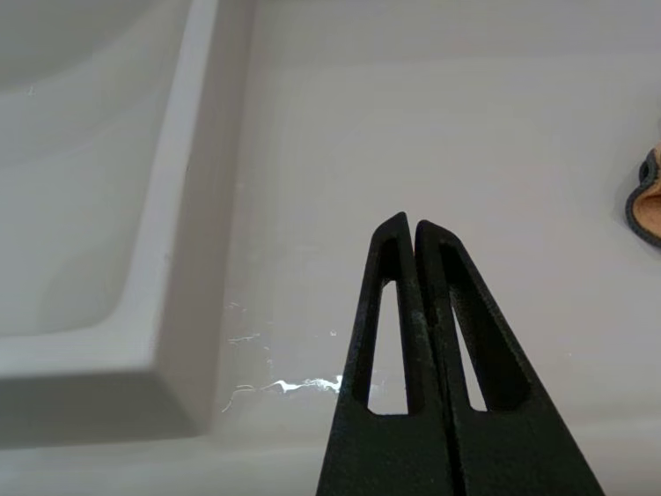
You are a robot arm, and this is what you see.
<question>How far back from the lens is the point at (x=558, y=155), in centimetres?</question>
<answer>About 30.3 centimetres.</answer>
<question>Give the depth of the point at (x=157, y=474) relative to the camera. (in centimetres)</question>
<answer>About 22.3 centimetres.</answer>
<question>Give an estimate of the distance between the point at (x=555, y=226) and the point at (x=273, y=73). (in centimetres)</question>
<answer>About 20.5 centimetres.</answer>
<question>Range to the point at (x=35, y=27), in centimetres?</question>
<answer>About 43.8 centimetres.</answer>
<question>What is the Euclidean distance between the point at (x=320, y=153) and the point at (x=558, y=155), in centimetres?</question>
<answer>About 13.2 centimetres.</answer>
